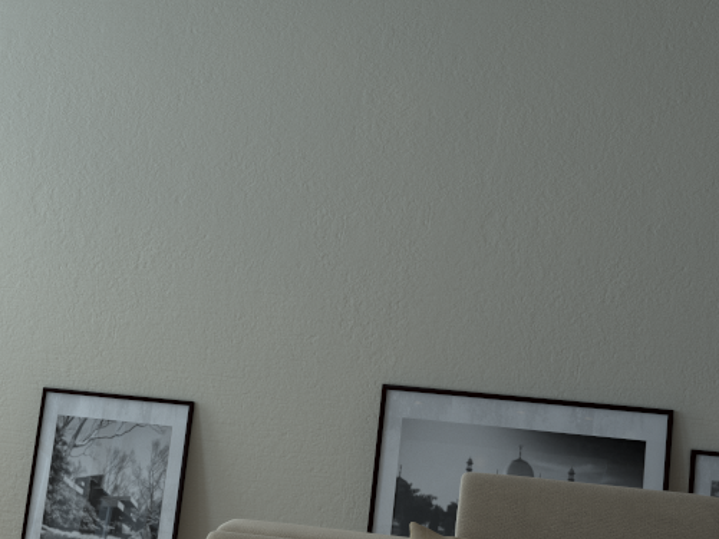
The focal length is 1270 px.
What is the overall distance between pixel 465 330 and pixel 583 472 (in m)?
0.75

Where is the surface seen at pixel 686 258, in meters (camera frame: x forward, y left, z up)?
(5.24, -1.31, 0.04)

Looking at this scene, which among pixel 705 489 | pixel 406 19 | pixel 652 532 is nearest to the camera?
pixel 652 532

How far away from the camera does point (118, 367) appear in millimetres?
5550

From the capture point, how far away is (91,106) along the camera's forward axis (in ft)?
18.5

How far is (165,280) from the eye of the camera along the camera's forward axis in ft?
18.2

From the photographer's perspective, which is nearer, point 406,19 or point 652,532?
point 652,532

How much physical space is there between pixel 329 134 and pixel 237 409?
125 cm

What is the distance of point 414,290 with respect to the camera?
539cm

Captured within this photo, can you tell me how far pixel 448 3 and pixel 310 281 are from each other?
4.27ft

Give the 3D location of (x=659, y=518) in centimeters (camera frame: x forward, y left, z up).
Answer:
(375, -88, -73)

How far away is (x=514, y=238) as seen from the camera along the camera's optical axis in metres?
5.35

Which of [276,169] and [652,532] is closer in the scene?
[652,532]

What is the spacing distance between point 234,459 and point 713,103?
2.46 metres

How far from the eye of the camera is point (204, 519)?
17.9 feet

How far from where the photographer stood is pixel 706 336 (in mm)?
5213

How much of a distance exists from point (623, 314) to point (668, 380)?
0.32 metres

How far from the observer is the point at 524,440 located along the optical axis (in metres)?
5.24

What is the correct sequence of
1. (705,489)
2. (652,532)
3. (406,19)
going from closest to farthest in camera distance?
(652,532) → (705,489) → (406,19)

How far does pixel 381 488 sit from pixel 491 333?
31.2 inches

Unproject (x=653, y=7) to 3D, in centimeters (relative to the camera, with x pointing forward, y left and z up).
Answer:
(533, -119, 106)

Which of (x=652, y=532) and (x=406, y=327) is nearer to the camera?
(x=652, y=532)

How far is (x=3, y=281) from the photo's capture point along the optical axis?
5.65m
